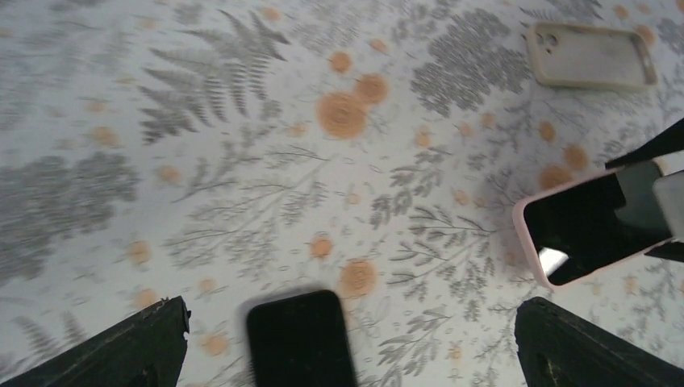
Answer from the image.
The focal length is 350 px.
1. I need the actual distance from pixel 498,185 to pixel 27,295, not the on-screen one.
about 37.7 centimeters
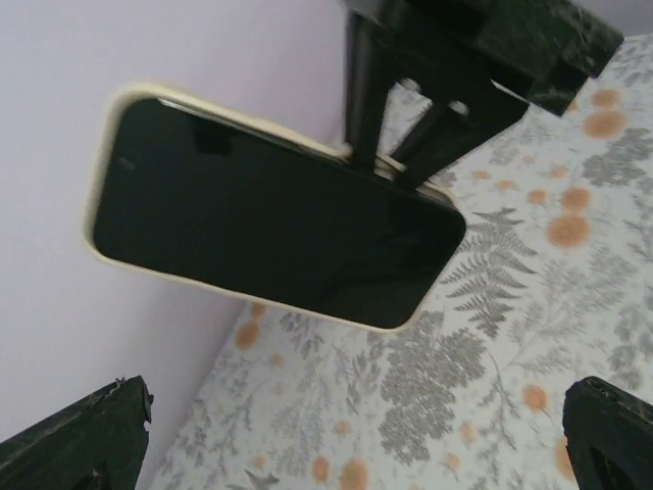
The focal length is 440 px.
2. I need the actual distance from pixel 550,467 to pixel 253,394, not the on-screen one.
about 33.1 centimeters
